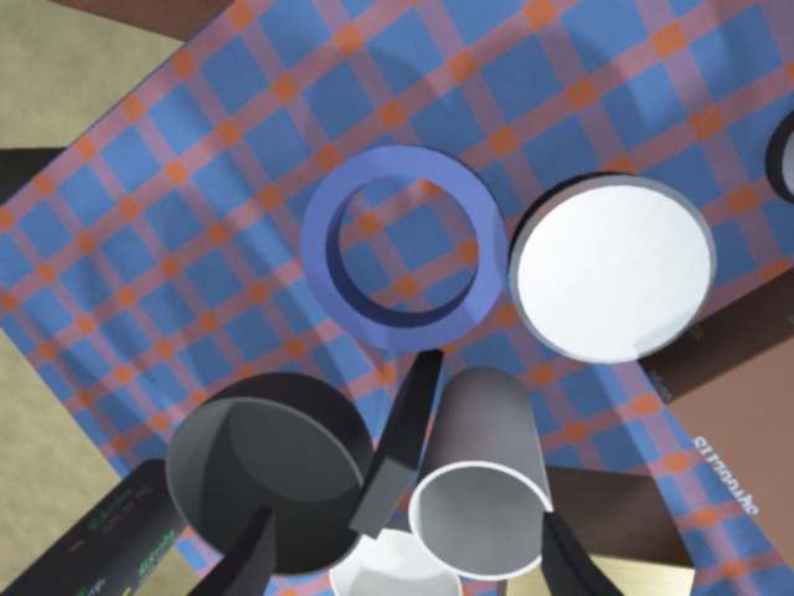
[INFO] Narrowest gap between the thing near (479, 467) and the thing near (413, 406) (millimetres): 6
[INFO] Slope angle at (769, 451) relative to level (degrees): 0
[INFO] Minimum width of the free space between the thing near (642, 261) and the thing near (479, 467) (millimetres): 33
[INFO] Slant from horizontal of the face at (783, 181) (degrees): 89
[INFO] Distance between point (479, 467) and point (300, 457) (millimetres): 113
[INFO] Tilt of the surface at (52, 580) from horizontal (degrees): 90
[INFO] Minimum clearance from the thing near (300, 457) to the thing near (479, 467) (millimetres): 32
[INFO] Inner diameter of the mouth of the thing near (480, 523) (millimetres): 54
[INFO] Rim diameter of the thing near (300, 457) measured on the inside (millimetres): 109
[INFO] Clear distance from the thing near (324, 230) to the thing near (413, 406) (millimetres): 4
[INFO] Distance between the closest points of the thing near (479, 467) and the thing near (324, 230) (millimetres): 25
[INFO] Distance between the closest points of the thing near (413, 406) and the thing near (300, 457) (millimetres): 14
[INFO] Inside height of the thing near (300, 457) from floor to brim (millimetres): 47
